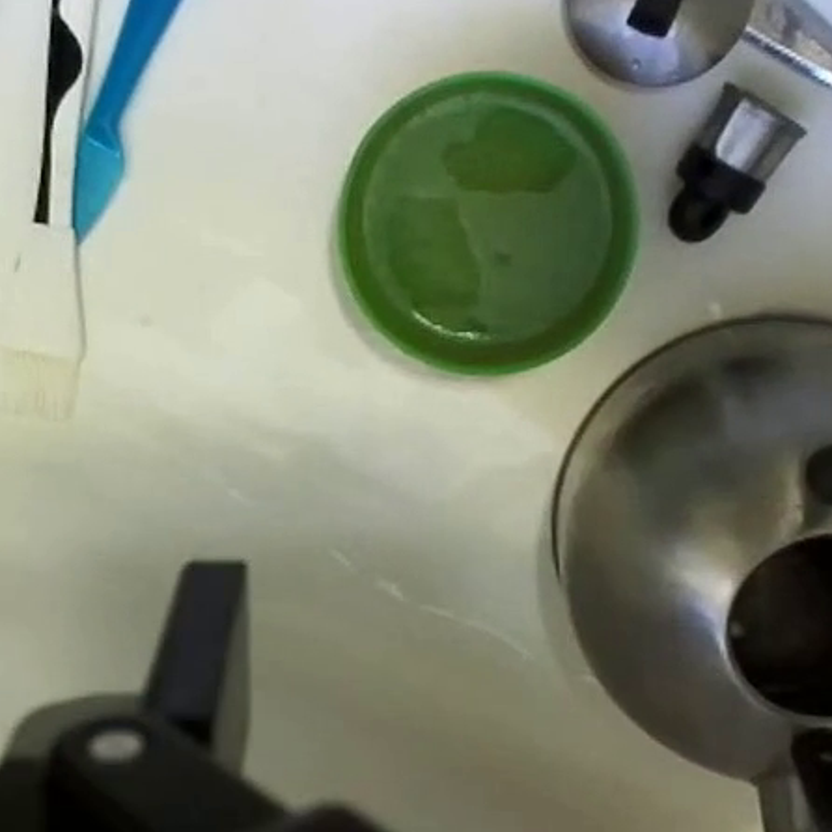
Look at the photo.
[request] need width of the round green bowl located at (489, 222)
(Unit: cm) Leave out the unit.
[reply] 12.7
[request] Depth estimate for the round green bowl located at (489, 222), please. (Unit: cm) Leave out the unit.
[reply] 59.3
